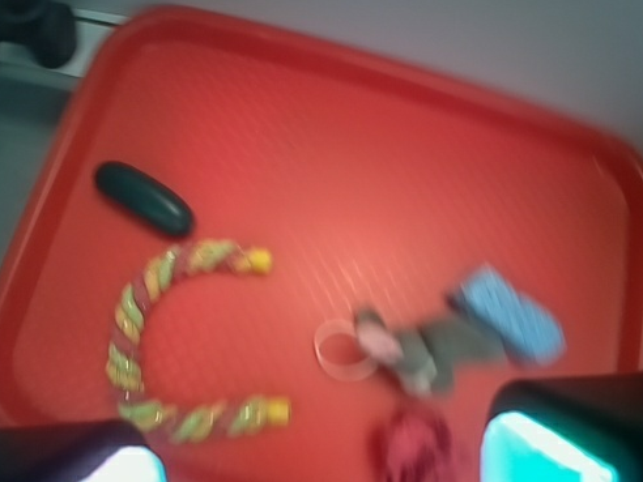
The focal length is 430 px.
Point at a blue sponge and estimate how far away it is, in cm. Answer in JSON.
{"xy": [486, 298], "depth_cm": 25.6}
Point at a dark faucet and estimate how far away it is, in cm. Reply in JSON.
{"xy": [18, 15], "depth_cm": 26.8}
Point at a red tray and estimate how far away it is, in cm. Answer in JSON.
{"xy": [384, 178], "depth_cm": 28.5}
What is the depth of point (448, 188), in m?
0.29
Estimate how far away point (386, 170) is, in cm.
28.6
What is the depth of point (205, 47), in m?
0.29
